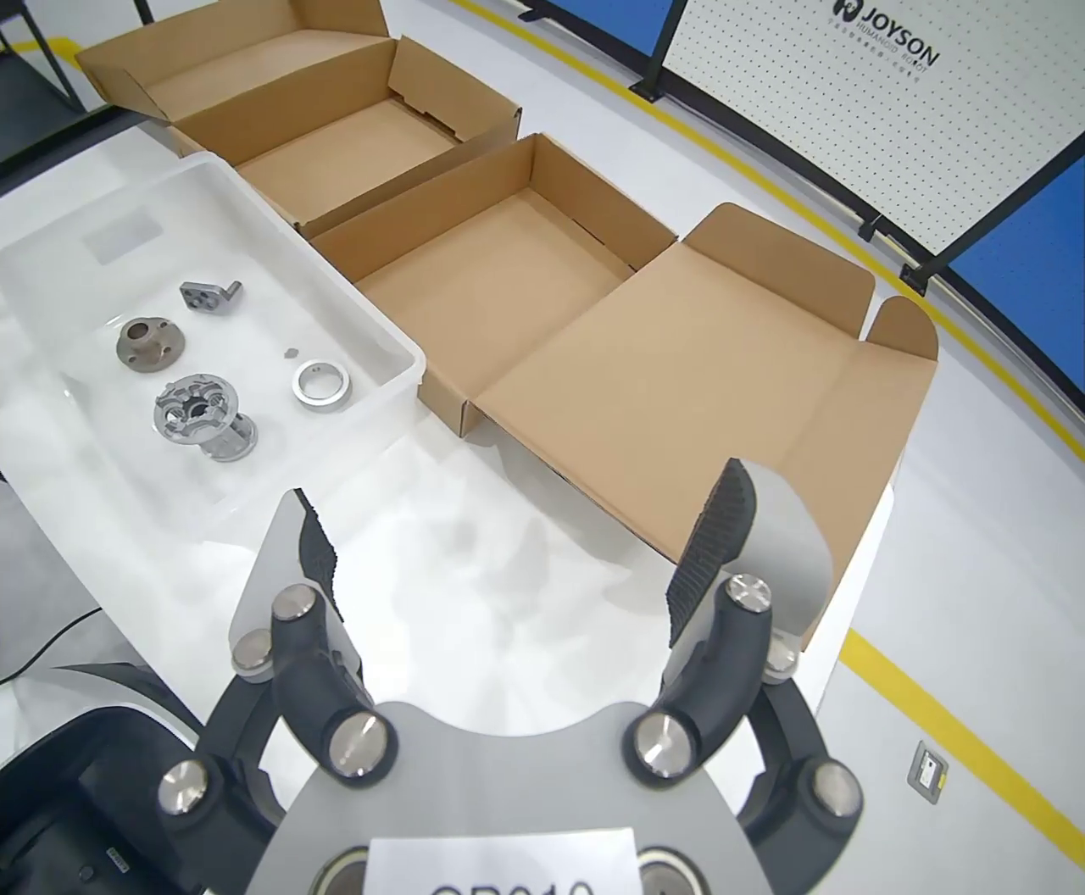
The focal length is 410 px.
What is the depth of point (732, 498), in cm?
9.1
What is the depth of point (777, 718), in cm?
7.4
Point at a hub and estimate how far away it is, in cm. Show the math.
Position in the image: (199, 414)
Endpoints: (195, 445), (224, 379)
Apparent size = √((224 − 195)² + (445 − 379)²) = 72 px
Physical size ≈ 5.2 cm
Distance = focal length × physical size ÷ apparent size = 410 × 5.2 ÷ 72 = 29.6 cm
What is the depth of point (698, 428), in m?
0.308
